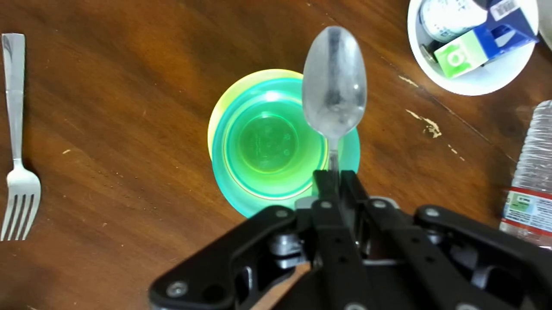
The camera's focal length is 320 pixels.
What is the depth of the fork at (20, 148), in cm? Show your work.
Real span ≈ 19.1 cm
Endpoints: (20, 240), (22, 34)
Span in pixels = √((22 − 20)² + (240 − 34)²) = 206 px
Distance from the camera = focal length × real span ÷ span in pixels = 320 × 19.1 ÷ 206 = 29.7 cm
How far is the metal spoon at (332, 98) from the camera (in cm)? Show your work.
Real span ≈ 3.6 cm
Endpoints: (302, 98), (366, 98)
Span in pixels = 366 − 302 = 64 px
Distance from the camera = focal length × real span ÷ span in pixels = 320 × 3.6 ÷ 64 = 18.0 cm
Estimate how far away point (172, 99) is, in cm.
30.8
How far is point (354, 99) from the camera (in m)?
0.173
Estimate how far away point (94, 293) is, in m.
0.312
